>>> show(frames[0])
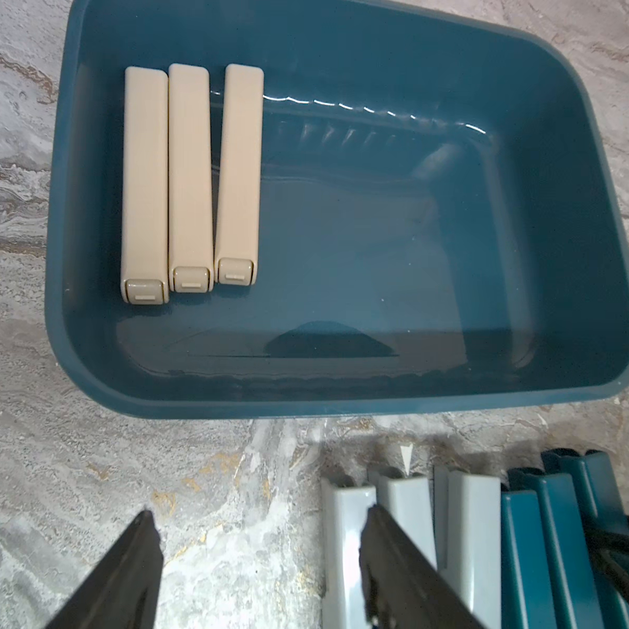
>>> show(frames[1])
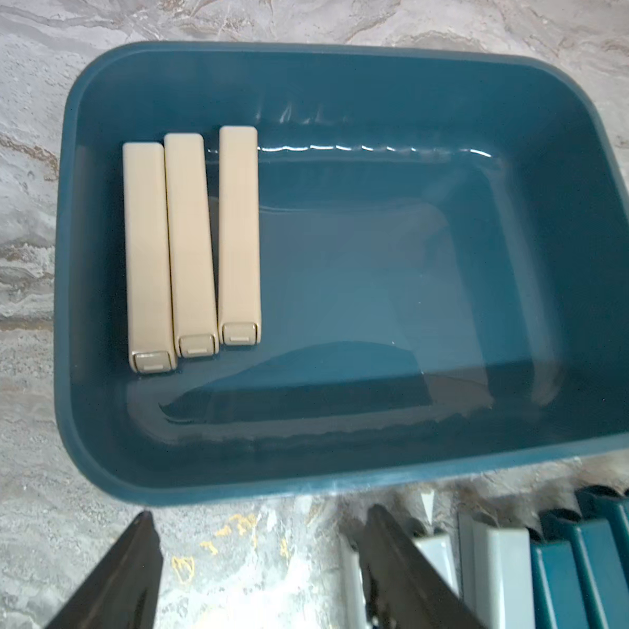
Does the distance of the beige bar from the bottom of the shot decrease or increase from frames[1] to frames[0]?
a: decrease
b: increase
b

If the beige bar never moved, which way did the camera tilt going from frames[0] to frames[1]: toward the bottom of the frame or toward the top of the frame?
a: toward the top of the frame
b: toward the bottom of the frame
a

